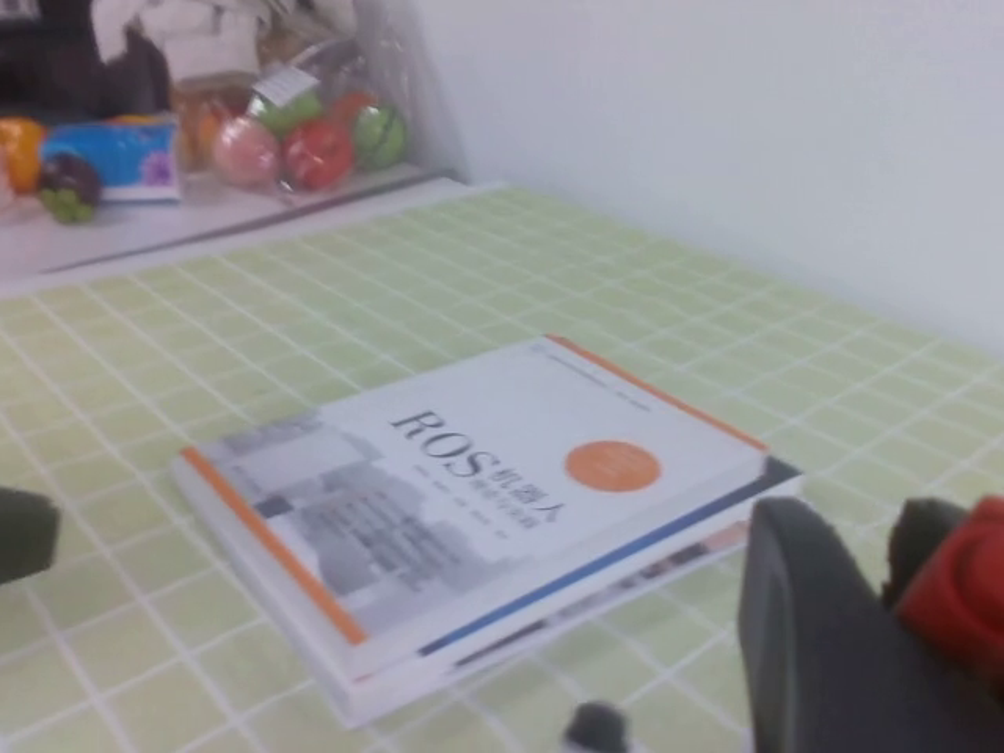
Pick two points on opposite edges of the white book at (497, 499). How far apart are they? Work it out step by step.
Real size ≈ 27.6 cm
Opposite edges: (249, 580), (725, 426)
Size in the image = sqrt((725 - 249)^2 + (580 - 426)^2) = 500 px
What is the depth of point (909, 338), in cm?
76.2
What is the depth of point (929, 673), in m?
0.07
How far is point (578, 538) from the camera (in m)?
0.45
